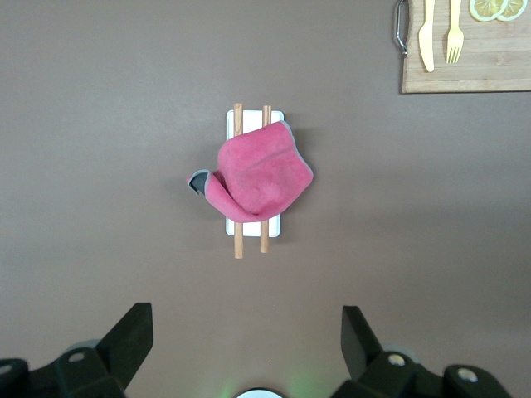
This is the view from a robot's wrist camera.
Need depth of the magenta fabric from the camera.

0.511 meters.

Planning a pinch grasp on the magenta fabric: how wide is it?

0.163 meters.

